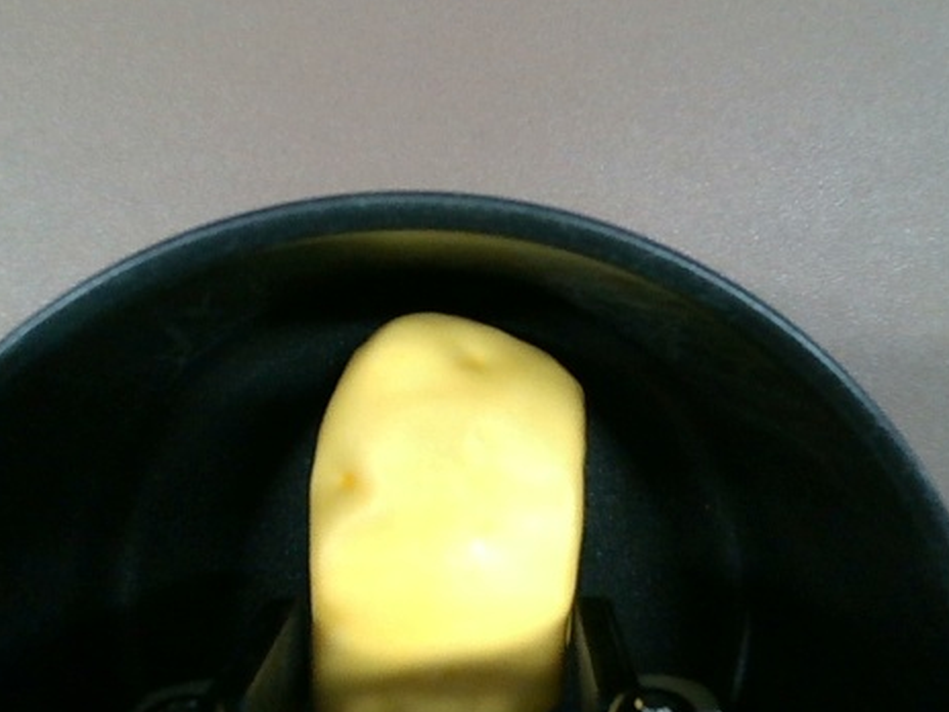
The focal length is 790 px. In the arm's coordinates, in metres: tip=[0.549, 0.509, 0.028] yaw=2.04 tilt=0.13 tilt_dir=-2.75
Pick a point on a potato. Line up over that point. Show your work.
Potato: at (444, 528)
Where the gripper would land: (437, 633)
Offset right in the picture ≈ 0.004 m
Offset up in the picture ≈ 0.027 m
Picture right, in the arm's axes = (cos(yaw), sin(yaw)) = (cos(2.04), sin(2.04)) = (-0.452, 0.892)
Picture up, in the arm's axes = (-sin(yaw), cos(yaw)) = (-0.892, -0.452)
Move = offset right × picture right + offset up × picture up = 0.004 × (-0.452, 0.892) + 0.027 × (-0.892, -0.452) = (-0.026, -0.009) m
Target = tip + move = (0.549, 0.509) + (-0.026, -0.009) = (0.523, 0.500) m
Length of the move = √((-0.026)² + (-0.009)²) = 0.028 m
Lined up before the move (within 0.02 m)? 0.028 ≥ 0.02, so no
